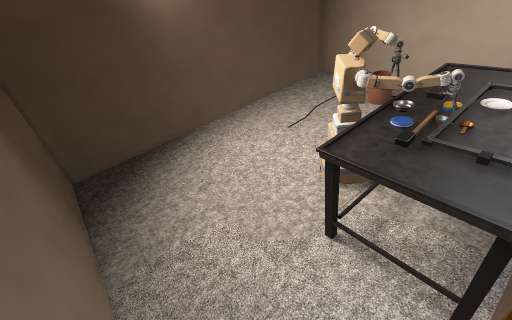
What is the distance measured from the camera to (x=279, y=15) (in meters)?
4.318

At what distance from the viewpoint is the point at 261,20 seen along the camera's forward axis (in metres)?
4.137

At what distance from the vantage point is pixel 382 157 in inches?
58.81

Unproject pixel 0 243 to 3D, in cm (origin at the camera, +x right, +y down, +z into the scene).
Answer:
(-94.4, 30.9, 95.8)

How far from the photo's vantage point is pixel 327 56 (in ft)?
17.292

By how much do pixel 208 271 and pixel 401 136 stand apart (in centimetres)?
163.4

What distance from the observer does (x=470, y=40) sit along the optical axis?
344.4cm

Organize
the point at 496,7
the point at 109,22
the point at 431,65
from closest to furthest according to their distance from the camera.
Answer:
the point at 109,22 < the point at 496,7 < the point at 431,65

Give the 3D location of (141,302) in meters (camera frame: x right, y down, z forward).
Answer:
(-0.821, 1.022, 1.859)

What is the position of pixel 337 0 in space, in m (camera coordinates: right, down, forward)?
(1.441, -2.820, 4.583)

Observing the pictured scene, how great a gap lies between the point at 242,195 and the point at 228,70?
231.8 centimetres

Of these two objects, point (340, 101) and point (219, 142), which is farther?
point (219, 142)

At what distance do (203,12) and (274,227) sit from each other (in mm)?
3023

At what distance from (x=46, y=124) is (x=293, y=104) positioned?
3323 millimetres

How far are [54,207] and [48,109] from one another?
152.6cm

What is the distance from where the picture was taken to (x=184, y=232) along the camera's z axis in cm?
234.5

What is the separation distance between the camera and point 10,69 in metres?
2.558

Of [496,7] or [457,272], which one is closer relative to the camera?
[457,272]

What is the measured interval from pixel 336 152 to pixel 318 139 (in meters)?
1.717

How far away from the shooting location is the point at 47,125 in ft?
9.523

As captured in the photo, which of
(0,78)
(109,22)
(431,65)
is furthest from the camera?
(431,65)

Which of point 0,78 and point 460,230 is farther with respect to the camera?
point 0,78

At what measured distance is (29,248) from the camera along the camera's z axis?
1.159 m
